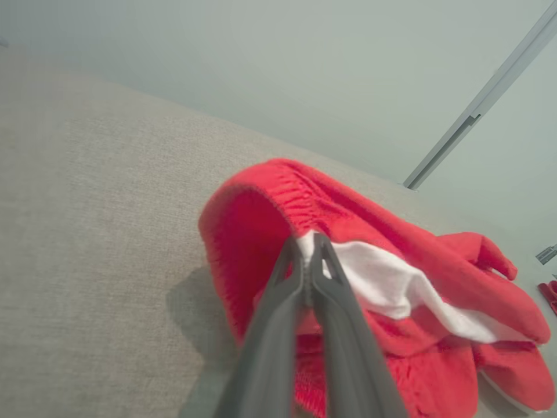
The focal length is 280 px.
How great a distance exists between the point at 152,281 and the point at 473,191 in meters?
1.021

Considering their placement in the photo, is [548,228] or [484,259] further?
[548,228]

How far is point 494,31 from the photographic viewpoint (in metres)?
0.568

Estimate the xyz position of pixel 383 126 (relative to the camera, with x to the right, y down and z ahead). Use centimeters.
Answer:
(26.7, -20.9, 70.3)

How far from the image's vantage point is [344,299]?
0.073 m

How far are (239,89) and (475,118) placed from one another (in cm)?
61.1

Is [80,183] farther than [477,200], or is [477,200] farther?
[477,200]

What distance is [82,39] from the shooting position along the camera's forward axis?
21.28 inches

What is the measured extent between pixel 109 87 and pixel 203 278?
0.235 meters

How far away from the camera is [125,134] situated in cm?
24.7

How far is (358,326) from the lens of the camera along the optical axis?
0.215ft

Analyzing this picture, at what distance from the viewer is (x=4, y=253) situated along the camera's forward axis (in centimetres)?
14.2

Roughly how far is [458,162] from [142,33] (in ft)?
2.755

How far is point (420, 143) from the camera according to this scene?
0.745m

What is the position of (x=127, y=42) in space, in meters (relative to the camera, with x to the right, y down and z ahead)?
(-0.270, -0.301, 0.549)

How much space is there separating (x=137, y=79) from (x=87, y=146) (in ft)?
1.475

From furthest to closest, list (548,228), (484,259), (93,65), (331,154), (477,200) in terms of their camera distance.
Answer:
(548,228) → (477,200) → (331,154) → (93,65) → (484,259)

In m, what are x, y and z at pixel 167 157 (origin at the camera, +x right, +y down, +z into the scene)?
(-0.089, -0.041, 0.245)

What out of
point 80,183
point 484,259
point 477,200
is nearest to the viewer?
point 80,183

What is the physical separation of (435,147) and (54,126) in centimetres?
81.8

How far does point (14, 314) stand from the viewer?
126mm

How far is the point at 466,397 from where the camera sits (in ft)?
0.520
